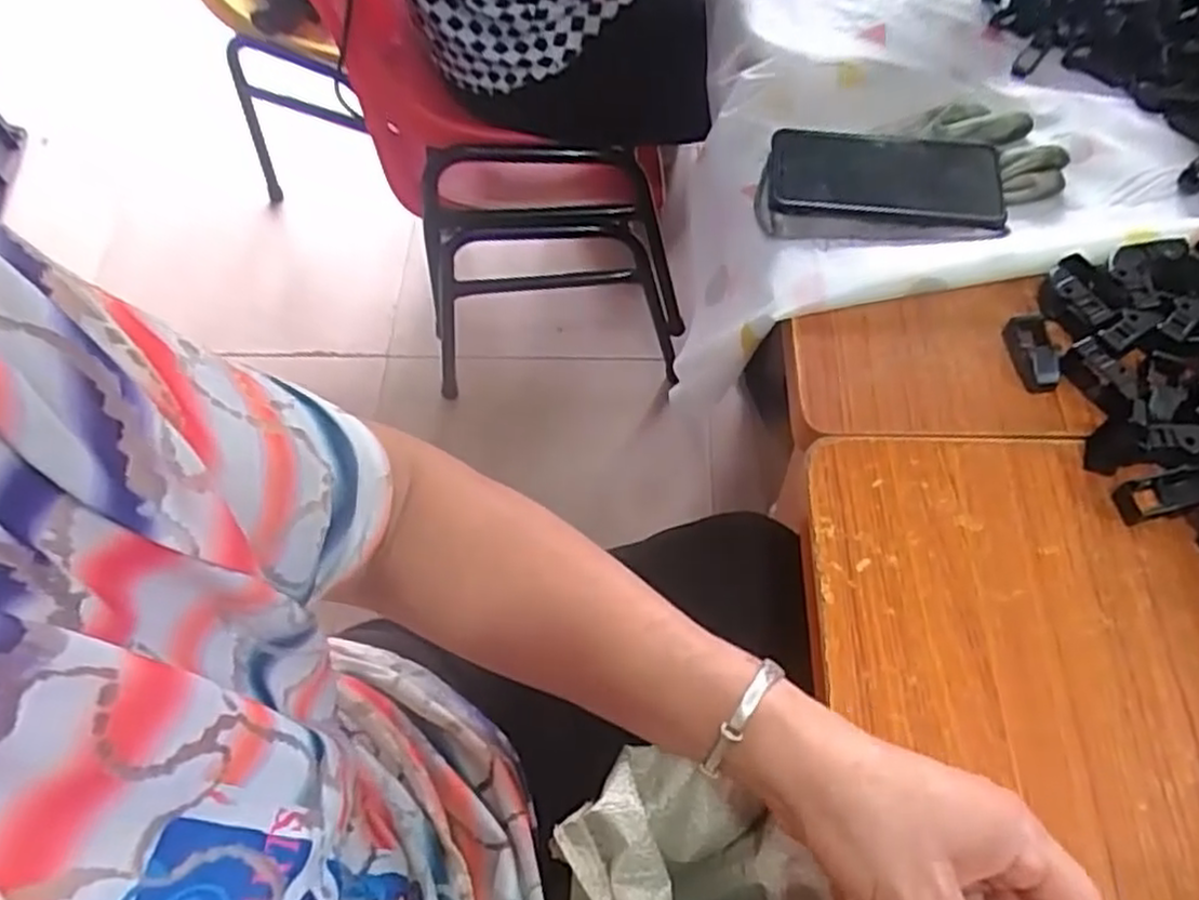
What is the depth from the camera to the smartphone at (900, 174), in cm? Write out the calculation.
Edge pixels: (764, 171), (1001, 190)
Actual size across the line of sight ≈ 16.8 cm
Size in the image = √((1001 − 764)² + (190 − 171)²) = 238 px
Focal length ≈ 780 px
Distance = focal length × actual size ÷ size in the image = 780 × 16.8 ÷ 238 = 55.1 cm
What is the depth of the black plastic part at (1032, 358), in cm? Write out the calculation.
Edge pixels: (1018, 316), (1050, 391)
Actual size across the line of sight ≈ 5.1 cm
Size in the image = √((1050 − 1018)² + (391 − 316)²) = 82 px
Distance = focal length × actual size ÷ size in the image = 780 × 5.1 ÷ 82 = 48.5 cm
